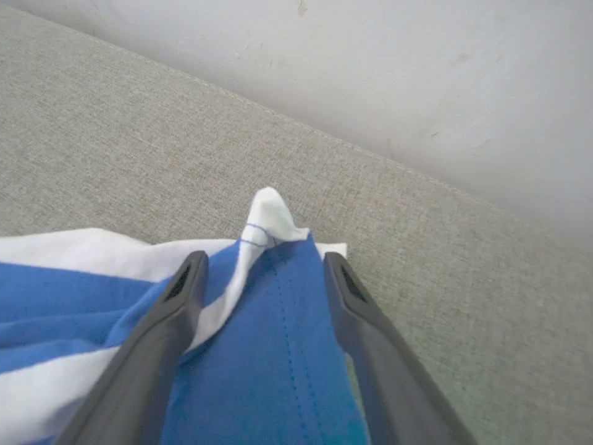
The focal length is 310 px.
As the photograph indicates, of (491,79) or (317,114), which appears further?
(317,114)

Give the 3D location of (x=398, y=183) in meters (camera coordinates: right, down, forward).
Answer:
(0.053, -0.021, 0.165)

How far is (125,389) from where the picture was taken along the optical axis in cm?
5.8

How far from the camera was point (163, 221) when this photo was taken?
13.5 cm

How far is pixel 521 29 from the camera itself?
15.4cm

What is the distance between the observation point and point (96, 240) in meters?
0.12

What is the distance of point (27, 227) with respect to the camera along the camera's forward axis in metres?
0.12

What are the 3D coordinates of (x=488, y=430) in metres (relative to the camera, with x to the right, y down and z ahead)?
(0.072, 0.078, 0.118)

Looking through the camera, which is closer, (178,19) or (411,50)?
(411,50)

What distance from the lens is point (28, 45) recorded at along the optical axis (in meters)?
0.18

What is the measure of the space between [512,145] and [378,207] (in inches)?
4.80

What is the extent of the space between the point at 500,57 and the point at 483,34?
0.02m

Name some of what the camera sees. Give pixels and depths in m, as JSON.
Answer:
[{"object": "pale wall", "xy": [429, 74], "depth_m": 0.193}]

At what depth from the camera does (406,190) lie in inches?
6.46

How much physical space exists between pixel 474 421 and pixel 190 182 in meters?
0.16

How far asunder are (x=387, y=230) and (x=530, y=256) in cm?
7.2

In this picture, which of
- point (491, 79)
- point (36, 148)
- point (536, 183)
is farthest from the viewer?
point (536, 183)

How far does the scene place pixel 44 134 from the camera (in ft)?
0.49
